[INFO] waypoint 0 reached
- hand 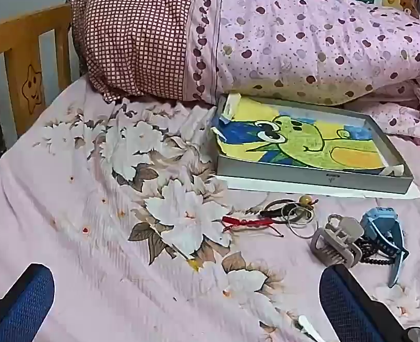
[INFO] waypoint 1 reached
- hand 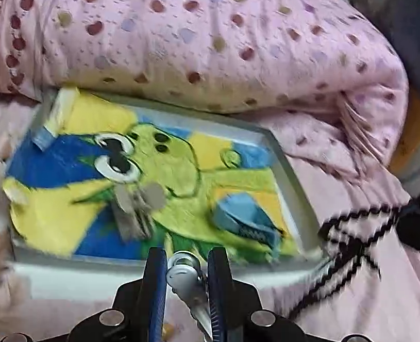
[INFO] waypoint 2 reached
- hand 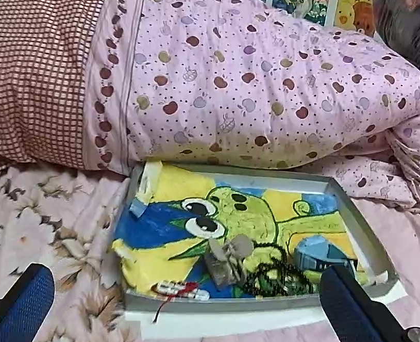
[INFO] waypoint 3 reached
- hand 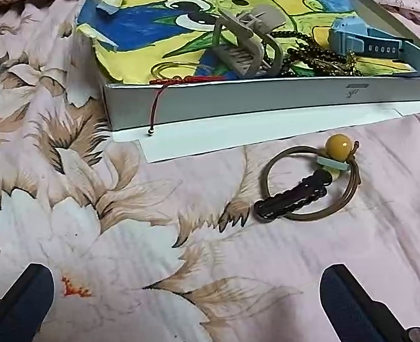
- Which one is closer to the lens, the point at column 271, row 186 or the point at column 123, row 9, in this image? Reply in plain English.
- Of the point at column 271, row 186 and the point at column 123, row 9, the shallower in depth is the point at column 271, row 186.
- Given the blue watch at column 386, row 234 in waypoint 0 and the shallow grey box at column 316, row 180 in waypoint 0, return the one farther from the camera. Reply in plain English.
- Comparing the shallow grey box at column 316, row 180 in waypoint 0 and the blue watch at column 386, row 234 in waypoint 0, the more distant object is the shallow grey box.
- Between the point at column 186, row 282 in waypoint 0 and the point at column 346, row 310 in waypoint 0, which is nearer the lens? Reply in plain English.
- Checking the point at column 346, row 310 in waypoint 0 against the point at column 186, row 282 in waypoint 0, the one with less depth is the point at column 346, row 310 in waypoint 0.
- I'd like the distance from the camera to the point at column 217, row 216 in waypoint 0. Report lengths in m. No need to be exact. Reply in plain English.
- The scene depth at the point at column 217, row 216 in waypoint 0 is 0.41 meters.
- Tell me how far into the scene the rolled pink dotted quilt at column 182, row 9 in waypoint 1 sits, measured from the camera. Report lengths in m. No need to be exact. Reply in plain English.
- The rolled pink dotted quilt at column 182, row 9 in waypoint 1 has a depth from the camera of 0.36 meters.
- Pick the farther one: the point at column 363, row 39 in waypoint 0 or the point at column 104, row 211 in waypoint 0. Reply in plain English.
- Measured from the camera, the farther of the point at column 363, row 39 in waypoint 0 and the point at column 104, row 211 in waypoint 0 is the point at column 363, row 39 in waypoint 0.
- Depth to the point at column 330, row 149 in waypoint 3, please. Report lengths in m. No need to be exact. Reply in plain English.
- The point at column 330, row 149 in waypoint 3 appears at a camera distance of 0.19 meters.
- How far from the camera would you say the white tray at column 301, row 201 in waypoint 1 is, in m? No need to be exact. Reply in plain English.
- The estimated depth of the white tray at column 301, row 201 in waypoint 1 from the camera is 0.44 meters.
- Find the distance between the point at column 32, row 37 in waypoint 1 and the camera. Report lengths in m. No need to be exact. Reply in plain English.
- The camera sees the point at column 32, row 37 in waypoint 1 at a depth of 0.30 meters.
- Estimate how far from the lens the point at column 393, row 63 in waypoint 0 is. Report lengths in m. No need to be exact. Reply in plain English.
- From the lens, the point at column 393, row 63 in waypoint 0 is about 0.56 meters away.
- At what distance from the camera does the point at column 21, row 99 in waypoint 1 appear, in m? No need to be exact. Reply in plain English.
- The camera sees the point at column 21, row 99 in waypoint 1 at a depth of 0.38 meters.
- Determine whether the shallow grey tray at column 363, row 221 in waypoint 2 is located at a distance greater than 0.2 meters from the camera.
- yes
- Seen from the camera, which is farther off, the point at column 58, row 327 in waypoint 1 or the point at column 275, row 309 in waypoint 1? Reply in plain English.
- Of the pair the point at column 58, row 327 in waypoint 1 and the point at column 275, row 309 in waypoint 1, the one farther out is the point at column 275, row 309 in waypoint 1.
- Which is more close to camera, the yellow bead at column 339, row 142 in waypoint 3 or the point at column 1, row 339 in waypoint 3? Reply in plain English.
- Comparing the yellow bead at column 339, row 142 in waypoint 3 and the point at column 1, row 339 in waypoint 3, the smaller distance from the camera belongs to the point at column 1, row 339 in waypoint 3.
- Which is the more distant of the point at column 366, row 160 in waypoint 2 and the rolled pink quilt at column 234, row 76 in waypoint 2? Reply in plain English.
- Of the point at column 366, row 160 in waypoint 2 and the rolled pink quilt at column 234, row 76 in waypoint 2, the one sitting further away is the point at column 366, row 160 in waypoint 2.
